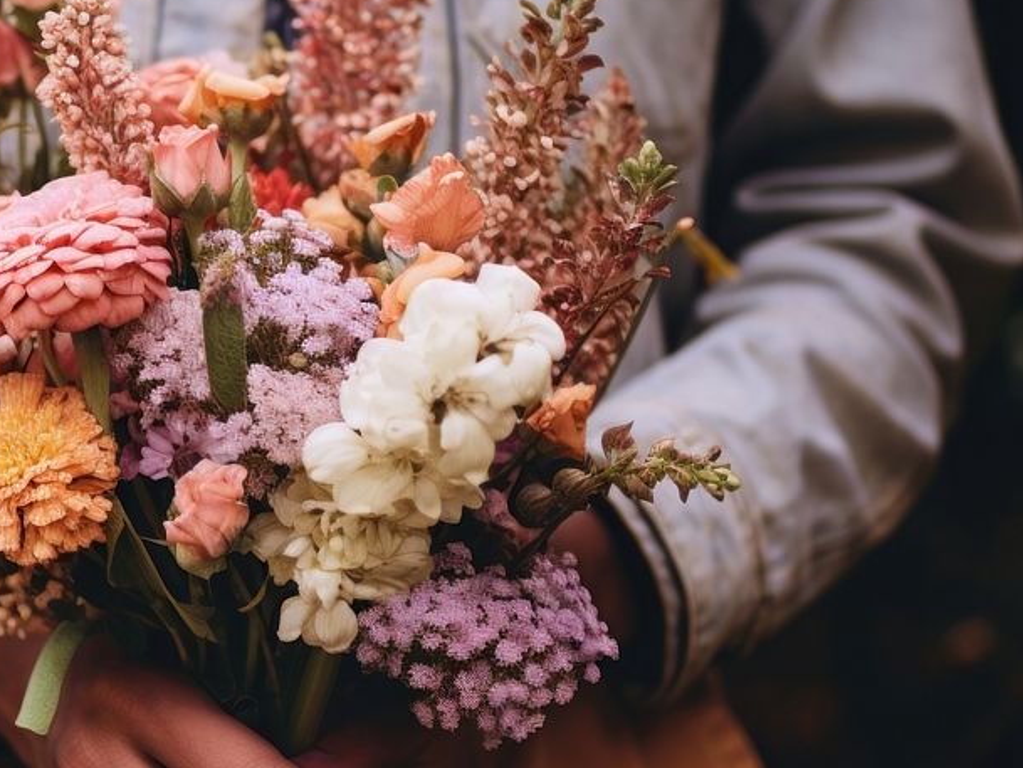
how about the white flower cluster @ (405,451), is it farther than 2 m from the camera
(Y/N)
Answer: N
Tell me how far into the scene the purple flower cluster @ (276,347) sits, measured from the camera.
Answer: The purple flower cluster @ (276,347) appears at a camera distance of 0.675 m.
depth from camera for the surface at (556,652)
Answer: The distance from the camera to the surface at (556,652) comes out to 0.676 m.
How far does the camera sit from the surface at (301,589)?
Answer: The camera is separated from the surface at (301,589) by 0.668 m.
